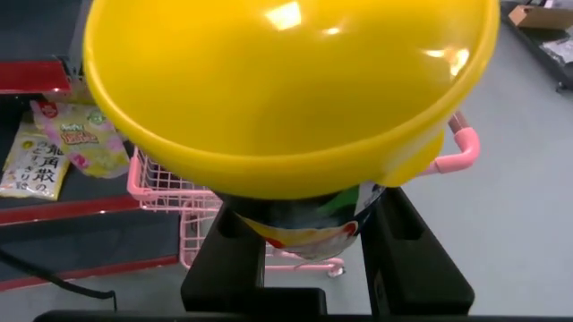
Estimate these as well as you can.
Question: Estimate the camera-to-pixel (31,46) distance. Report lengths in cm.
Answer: 39 cm

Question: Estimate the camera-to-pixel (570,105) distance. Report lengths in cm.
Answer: 204 cm

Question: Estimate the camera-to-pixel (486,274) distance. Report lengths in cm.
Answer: 135 cm

